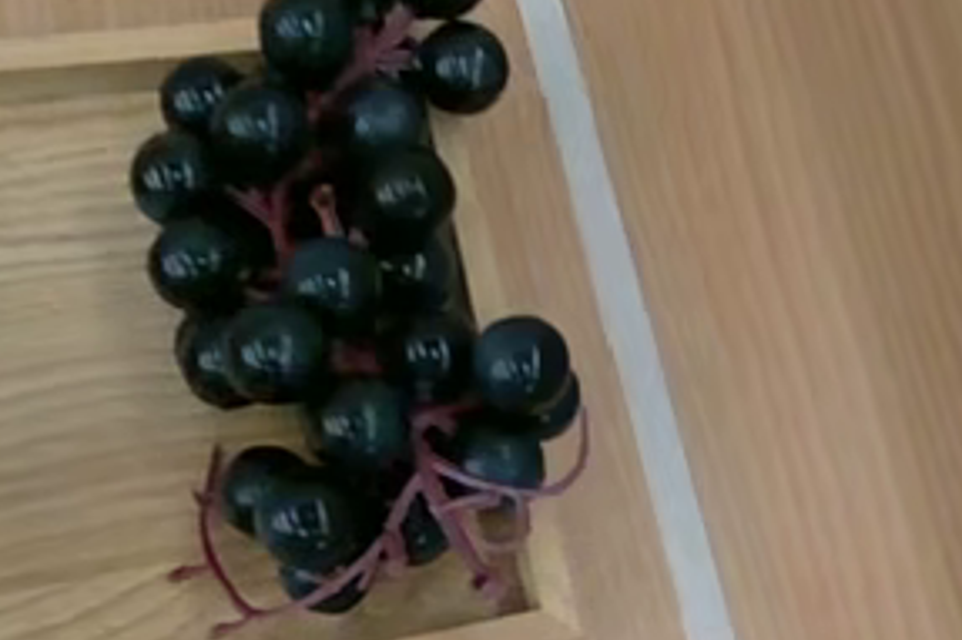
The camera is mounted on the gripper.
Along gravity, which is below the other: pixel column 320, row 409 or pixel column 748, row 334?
pixel column 748, row 334
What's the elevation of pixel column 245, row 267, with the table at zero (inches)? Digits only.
1.7
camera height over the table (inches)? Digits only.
12.2
